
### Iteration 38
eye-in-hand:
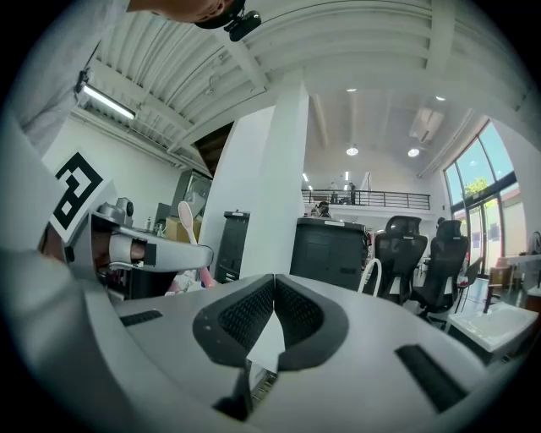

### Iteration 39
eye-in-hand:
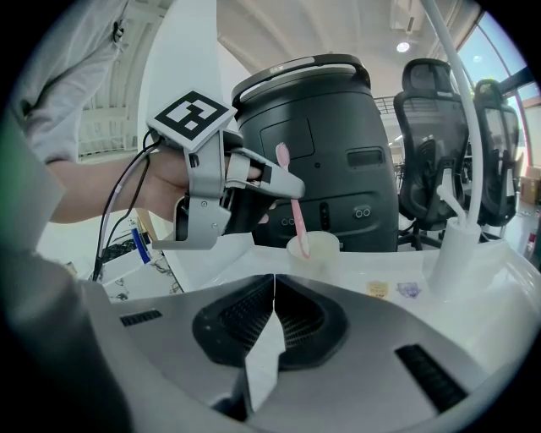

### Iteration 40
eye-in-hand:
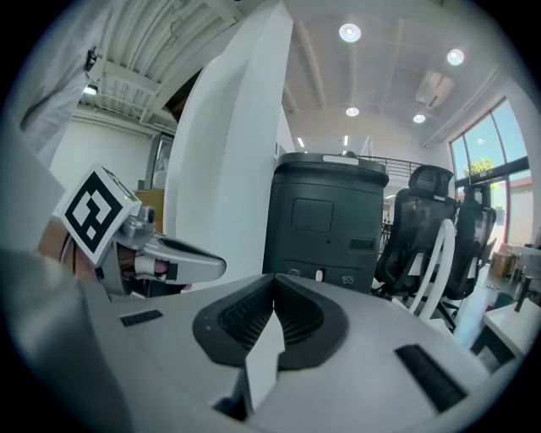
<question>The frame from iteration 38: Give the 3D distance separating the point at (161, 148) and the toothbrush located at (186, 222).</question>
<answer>13.4 feet</answer>
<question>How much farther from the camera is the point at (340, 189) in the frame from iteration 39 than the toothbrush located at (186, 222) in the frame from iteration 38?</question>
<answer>0.7 feet</answer>
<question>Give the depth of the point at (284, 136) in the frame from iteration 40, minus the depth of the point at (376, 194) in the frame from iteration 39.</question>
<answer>6.6 feet</answer>
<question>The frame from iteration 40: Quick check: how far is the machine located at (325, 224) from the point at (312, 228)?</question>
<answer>0.2 feet</answer>
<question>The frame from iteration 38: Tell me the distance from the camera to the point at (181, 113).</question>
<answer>5.5 feet</answer>
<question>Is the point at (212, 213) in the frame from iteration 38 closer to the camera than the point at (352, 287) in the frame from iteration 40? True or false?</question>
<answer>False</answer>
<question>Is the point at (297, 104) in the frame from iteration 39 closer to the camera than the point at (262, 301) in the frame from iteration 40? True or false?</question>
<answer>False</answer>
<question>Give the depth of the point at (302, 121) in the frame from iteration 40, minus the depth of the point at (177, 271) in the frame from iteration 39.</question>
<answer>15.2 feet</answer>
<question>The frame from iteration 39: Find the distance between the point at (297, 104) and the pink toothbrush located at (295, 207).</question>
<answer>1.2 feet</answer>
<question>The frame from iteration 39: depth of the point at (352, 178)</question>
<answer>1.1 feet</answer>
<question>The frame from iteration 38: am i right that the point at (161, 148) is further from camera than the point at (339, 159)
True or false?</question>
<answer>False</answer>
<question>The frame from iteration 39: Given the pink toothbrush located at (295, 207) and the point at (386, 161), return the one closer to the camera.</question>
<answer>The pink toothbrush located at (295, 207)</answer>
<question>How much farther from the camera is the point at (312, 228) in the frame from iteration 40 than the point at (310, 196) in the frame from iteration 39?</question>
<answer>0.4 feet</answer>
